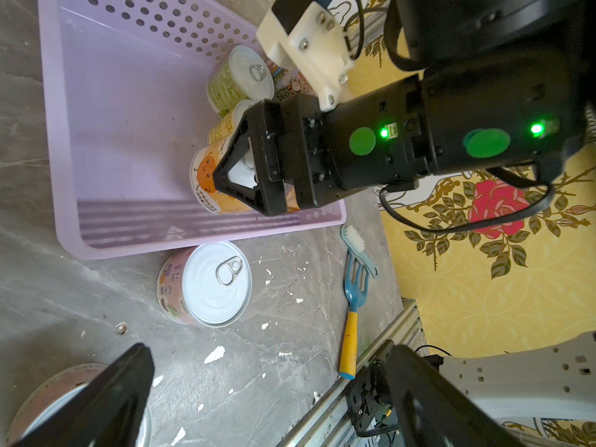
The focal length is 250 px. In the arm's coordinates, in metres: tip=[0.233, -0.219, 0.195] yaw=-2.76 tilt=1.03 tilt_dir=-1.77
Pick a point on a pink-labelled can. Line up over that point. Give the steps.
Pink-labelled can: pixel (203, 292)
Spot straight below the gripper: (124, 329)
Gap right in the picture ≈ 0.044 m
Gap up in the picture ≈ 0.029 m
Picture right, in the arm's axes = (cos(yaw), sin(yaw)) = (cos(-2.76), sin(-2.76)) = (-0.928, -0.372)
Picture up, in the arm's axes = (-sin(yaw), cos(yaw)) = (0.372, -0.928)
Move = gap right * picture right + gap up * picture up = 0.044 * (-0.928, -0.372) + 0.029 * (0.372, -0.928) = (-0.030, -0.043) m
Target = tip + move = (0.233, -0.219) + (-0.030, -0.043) = (0.203, -0.262) m
Length of the move = sqrt((-0.030)^2 + (-0.043)^2) = 0.052 m
Lined up before the move (within 0.02 m)? 0.052 >= 0.02, so no
